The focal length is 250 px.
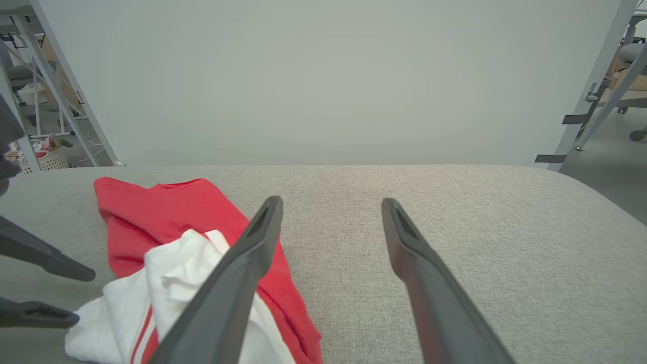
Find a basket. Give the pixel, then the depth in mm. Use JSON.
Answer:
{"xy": [51, 159], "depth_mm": 1144}

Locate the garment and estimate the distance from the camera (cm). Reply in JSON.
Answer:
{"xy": [167, 218], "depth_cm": 24.2}

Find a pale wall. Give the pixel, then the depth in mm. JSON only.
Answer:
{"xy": [323, 76], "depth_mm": 523}

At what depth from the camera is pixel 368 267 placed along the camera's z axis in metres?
0.223

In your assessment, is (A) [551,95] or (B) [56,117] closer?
(A) [551,95]

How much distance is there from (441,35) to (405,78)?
0.094 m

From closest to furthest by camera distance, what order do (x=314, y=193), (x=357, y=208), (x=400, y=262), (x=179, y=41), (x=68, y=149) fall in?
(x=400, y=262)
(x=357, y=208)
(x=314, y=193)
(x=179, y=41)
(x=68, y=149)

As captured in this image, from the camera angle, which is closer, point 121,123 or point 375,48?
point 375,48

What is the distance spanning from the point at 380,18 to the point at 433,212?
1.226ft

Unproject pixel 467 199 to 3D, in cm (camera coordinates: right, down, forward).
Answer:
(18.2, 2.3, 30.7)

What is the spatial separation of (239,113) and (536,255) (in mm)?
596

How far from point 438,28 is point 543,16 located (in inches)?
6.90

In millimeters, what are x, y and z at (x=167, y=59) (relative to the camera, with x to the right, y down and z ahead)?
(-353, -277, 555)

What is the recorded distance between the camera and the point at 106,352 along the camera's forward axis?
170mm

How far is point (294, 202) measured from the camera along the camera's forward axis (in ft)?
1.026

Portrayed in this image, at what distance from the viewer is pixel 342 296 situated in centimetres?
20.0

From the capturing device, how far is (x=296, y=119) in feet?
1.920

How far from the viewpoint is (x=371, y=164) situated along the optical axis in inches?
24.36

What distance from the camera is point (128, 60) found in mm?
570

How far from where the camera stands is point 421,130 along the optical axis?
55.4 cm
